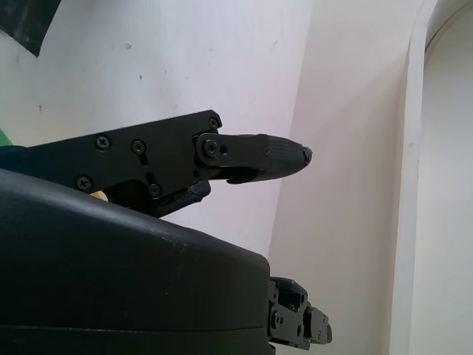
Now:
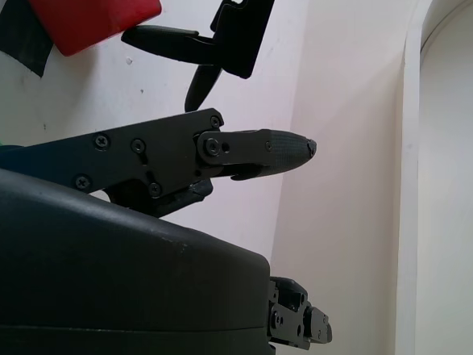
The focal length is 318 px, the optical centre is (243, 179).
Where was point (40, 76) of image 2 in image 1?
[36, 55]
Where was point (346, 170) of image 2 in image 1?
[346, 168]
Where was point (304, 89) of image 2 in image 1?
[306, 85]
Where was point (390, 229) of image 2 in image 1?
[388, 229]
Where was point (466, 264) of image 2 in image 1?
[464, 266]
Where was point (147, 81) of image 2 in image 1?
[146, 68]
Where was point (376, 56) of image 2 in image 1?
[380, 54]
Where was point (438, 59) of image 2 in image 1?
[442, 59]
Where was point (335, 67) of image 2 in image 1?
[338, 64]
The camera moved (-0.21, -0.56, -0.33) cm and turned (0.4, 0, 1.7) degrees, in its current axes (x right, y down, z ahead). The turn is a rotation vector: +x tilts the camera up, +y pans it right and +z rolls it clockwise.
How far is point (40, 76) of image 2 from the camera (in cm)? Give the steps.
Same point in image 1: (36, 55)
Lens distortion: small
Without the rotation = (36, 55) rotated by (-0.4, 0, -1.7) degrees = (33, 64)
Disparity in y = 64 - 76 = -12 px
Pixels from centre = 64 - 179 = -115 px
Depth = (focal length * move down - pixels from centre * move ahead) / disparity = (318 * (-0.56) - (-115) * (-0.33)) / (-12) = (-178.08 - 37.95) / (-12) = -216.03 / (-12) = 18.0 cm
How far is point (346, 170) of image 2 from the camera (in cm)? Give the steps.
Same point in image 1: (346, 168)
Lens distortion: small
Without the rotation = (346, 168) rotated by (-0.4, 0, -1.7) degrees = (346, 167)
Disparity in y = 167 - 170 = -3 px, too small to triangulate
Depth ≈ 67.5 cm
